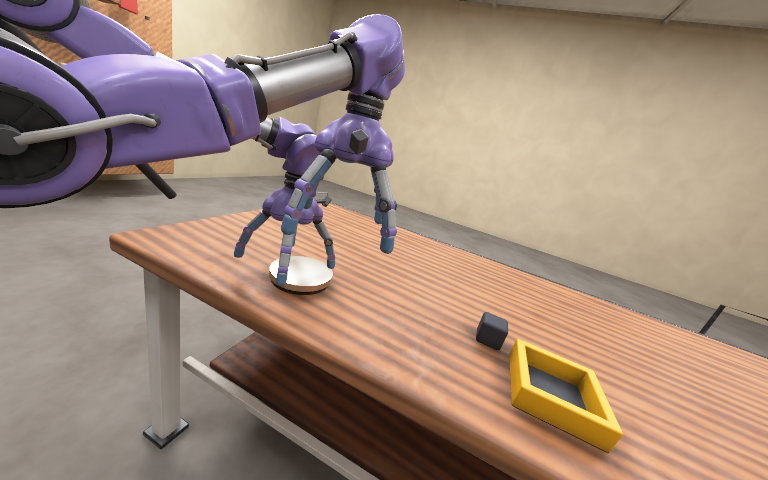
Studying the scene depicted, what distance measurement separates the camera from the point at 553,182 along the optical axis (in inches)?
186.23

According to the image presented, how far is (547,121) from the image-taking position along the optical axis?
456.7cm

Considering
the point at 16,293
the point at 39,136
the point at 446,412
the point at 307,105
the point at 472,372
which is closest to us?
the point at 39,136

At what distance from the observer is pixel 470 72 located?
15.808 ft

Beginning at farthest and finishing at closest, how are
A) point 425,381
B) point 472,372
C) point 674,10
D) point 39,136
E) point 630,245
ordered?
1. point 630,245
2. point 674,10
3. point 472,372
4. point 425,381
5. point 39,136

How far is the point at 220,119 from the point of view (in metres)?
0.26

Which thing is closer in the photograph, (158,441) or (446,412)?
(446,412)

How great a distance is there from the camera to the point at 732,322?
388.1 cm

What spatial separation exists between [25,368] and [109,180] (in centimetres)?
292.7

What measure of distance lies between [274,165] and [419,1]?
3915 mm

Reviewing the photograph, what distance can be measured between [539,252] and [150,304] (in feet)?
17.64

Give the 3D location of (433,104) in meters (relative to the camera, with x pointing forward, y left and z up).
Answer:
(5.158, -0.920, 2.519)

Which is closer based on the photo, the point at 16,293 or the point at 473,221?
the point at 16,293

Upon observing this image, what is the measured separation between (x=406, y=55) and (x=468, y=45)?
1106 mm

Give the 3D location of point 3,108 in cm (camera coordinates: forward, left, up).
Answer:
(15.4, 21.1, 7.3)

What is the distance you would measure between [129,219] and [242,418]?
90.41 inches

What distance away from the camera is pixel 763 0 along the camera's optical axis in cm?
309.5

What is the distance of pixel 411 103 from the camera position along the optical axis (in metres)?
5.30

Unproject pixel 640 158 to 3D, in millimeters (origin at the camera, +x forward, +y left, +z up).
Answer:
(4237, -3917, 1244)

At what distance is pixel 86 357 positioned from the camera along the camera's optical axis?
1.21m

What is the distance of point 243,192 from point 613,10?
19.112 ft

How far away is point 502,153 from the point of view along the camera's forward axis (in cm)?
491.8

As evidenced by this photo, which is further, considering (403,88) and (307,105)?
(307,105)
